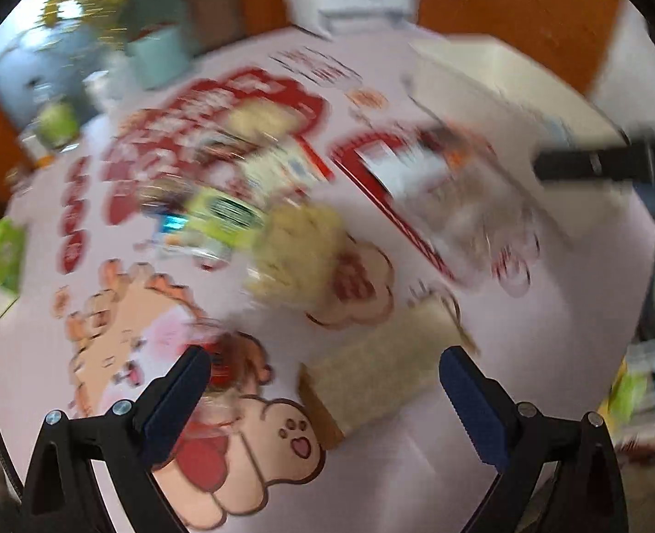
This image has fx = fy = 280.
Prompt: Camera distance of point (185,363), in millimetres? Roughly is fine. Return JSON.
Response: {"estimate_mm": 89}

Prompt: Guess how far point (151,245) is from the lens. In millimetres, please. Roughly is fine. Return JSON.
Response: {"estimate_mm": 240}

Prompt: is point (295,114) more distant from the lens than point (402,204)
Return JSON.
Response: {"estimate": true}

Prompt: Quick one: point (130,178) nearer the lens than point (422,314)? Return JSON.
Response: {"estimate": false}

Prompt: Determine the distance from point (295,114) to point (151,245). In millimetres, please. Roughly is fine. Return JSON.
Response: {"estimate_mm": 210}

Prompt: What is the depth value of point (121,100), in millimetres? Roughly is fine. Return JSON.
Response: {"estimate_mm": 364}

